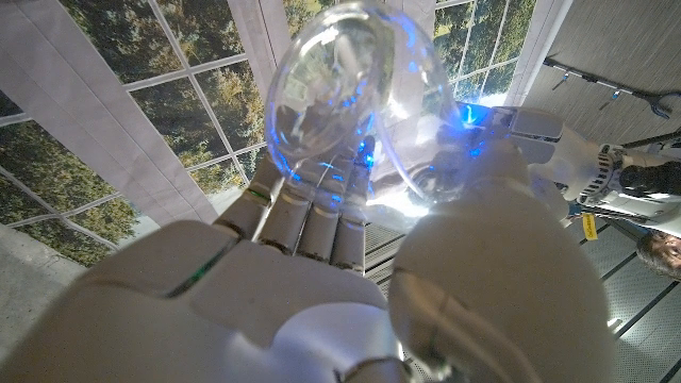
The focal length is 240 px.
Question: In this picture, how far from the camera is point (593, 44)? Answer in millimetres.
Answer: approximately 1417 millimetres

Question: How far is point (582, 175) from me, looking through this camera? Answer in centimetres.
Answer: approximately 23.2 centimetres

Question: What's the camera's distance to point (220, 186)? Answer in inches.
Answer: approximately 26.3 inches

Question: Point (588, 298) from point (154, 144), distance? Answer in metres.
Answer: approximately 0.689 metres

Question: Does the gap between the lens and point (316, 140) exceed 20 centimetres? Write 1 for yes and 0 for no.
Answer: 0

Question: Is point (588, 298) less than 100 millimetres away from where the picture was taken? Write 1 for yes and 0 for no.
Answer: 1

